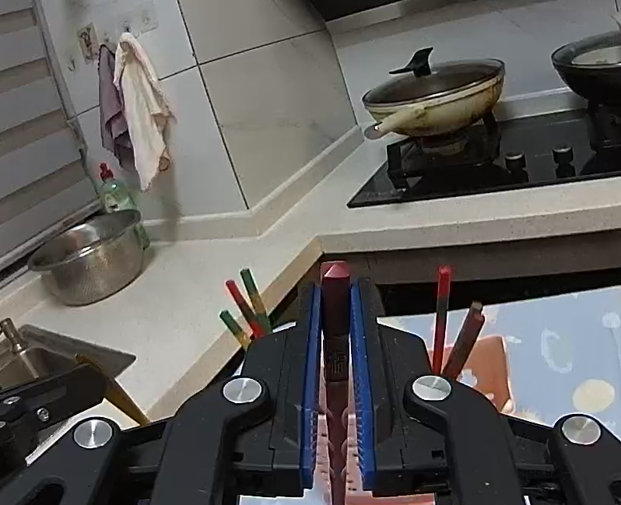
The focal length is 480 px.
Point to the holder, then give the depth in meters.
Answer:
[482,359], 0.375 meters

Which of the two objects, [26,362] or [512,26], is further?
[512,26]

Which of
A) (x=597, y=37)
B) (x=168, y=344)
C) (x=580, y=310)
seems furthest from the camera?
(x=597, y=37)

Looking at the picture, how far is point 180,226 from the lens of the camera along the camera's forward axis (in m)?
1.06

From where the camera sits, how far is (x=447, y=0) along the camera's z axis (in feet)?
3.39

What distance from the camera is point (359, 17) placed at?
3.775ft

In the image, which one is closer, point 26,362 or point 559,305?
point 559,305

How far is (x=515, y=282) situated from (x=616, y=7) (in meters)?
0.75

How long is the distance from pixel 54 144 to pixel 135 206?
26.2cm

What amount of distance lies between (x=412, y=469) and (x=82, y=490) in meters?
0.05

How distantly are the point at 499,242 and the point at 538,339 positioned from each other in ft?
0.80

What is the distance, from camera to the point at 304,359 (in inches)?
3.69

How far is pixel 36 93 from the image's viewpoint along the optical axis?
3.275 ft

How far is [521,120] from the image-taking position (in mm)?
1077

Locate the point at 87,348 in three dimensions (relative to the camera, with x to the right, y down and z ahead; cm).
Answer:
(-36.9, 17.0, 73.6)

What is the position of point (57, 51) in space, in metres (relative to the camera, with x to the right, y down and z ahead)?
(-0.638, -0.471, 1.005)

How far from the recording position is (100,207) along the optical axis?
1.17 m

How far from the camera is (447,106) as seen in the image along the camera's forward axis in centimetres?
86.3
